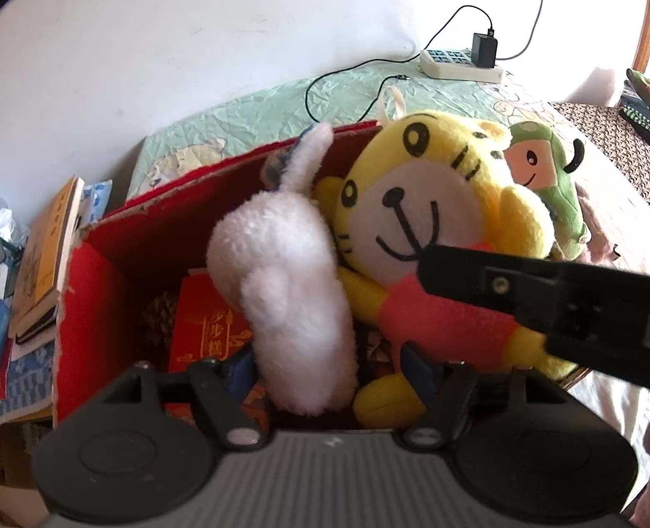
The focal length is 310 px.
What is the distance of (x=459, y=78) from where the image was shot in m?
0.47

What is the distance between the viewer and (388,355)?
175mm

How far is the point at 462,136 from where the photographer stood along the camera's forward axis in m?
0.13

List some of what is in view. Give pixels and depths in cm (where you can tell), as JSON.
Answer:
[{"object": "red packet", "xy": [206, 327], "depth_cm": 21.7}, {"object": "black bar", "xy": [535, 294], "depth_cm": 6.5}, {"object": "white plush rabbit", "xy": [285, 277]}, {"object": "yellow tiger plush", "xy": [426, 227], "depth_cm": 14.4}, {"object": "power strip", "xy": [460, 69], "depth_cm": 45.8}, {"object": "red cardboard box", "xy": [89, 294], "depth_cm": 17.6}]

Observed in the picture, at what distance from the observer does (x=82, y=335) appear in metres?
0.15

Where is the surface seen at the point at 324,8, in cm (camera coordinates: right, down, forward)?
(-0.6, -46.6, 42.0)

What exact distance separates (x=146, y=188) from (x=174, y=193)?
0.926 feet

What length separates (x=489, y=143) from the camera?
13.4 centimetres

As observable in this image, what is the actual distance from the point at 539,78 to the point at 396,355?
95.5 cm

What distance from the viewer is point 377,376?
172mm

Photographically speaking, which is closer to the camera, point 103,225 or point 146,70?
point 103,225

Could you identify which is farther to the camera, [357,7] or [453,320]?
[357,7]

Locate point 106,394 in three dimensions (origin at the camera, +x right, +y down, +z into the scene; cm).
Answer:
(-6.4, 3.8, 6.8)

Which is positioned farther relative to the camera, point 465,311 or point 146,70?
point 146,70

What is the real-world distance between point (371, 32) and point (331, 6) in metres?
0.10

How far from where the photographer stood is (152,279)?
240mm

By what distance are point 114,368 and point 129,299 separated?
0.222 ft

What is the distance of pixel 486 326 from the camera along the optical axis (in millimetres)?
126
